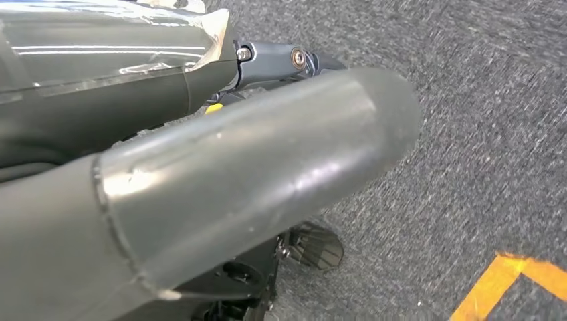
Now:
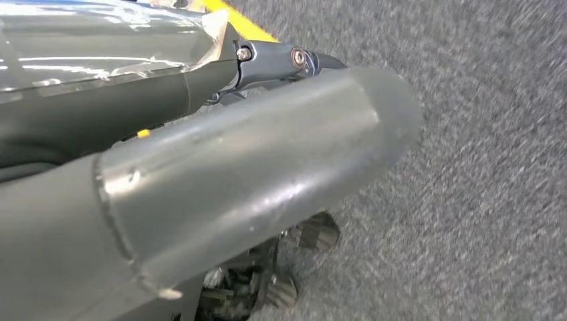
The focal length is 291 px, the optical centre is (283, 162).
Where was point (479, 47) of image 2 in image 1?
[476, 86]
